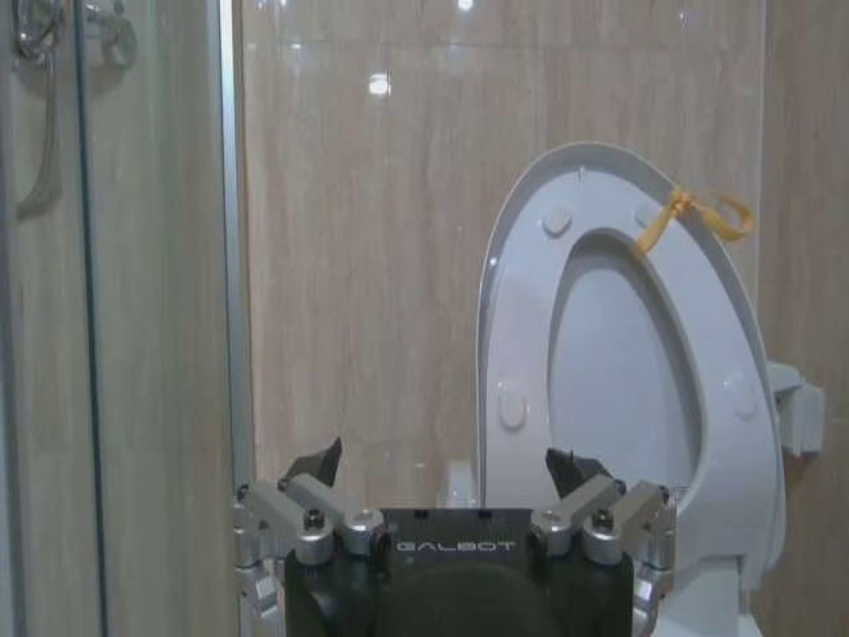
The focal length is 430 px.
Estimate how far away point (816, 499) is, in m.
0.80
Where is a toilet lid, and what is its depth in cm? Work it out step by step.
Pixel: (614, 351)
Edges: (478, 360), (764, 360)
Size in the image = 764 - 478 = 286 px
Real size ≈ 36.9 cm
Distance = focal length · real size / size in the image = 430 · 36.9 / 286 = 55.5 cm
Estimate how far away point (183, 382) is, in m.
0.75
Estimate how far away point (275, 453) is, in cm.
87.1
